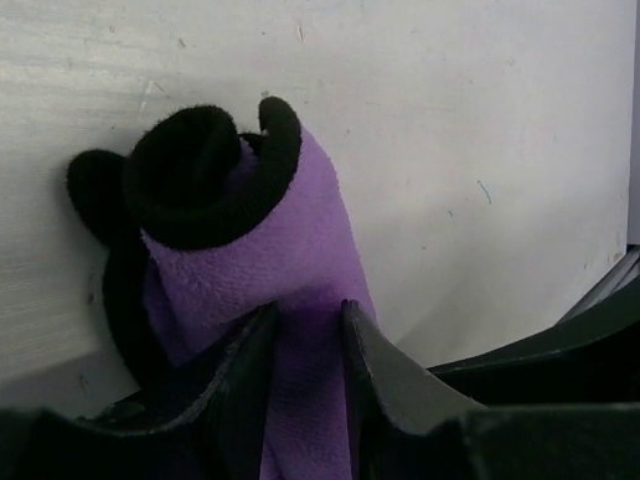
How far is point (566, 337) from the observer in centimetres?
17.7

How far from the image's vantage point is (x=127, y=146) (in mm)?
130

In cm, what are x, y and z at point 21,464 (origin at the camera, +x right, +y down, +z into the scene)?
(-2.0, 1.5, 3.4)

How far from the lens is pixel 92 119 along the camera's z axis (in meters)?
0.12

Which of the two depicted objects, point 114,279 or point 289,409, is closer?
point 114,279

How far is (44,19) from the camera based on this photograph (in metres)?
0.11

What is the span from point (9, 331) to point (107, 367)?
27 millimetres

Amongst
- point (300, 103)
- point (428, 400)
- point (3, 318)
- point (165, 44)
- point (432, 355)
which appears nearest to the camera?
point (428, 400)

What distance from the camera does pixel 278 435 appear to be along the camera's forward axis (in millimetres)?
151

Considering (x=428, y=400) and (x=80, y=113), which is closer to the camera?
(x=428, y=400)

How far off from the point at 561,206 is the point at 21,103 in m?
0.41

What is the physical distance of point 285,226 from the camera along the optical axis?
0.11m

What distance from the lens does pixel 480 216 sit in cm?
29.4

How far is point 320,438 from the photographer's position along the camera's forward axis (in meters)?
0.15

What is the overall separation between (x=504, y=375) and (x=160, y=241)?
0.458ft

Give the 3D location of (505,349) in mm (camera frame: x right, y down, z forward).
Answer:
(73, 43, 190)

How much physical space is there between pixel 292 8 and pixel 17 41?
0.09 meters

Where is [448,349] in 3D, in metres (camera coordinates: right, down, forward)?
(0.074, 0.063, 0.278)

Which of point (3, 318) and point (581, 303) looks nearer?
point (3, 318)

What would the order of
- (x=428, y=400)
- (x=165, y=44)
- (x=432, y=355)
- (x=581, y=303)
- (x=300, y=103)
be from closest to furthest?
1. (x=428, y=400)
2. (x=165, y=44)
3. (x=300, y=103)
4. (x=432, y=355)
5. (x=581, y=303)

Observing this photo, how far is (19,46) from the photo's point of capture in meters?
0.11

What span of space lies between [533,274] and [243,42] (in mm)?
305

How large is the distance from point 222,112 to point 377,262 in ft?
0.40
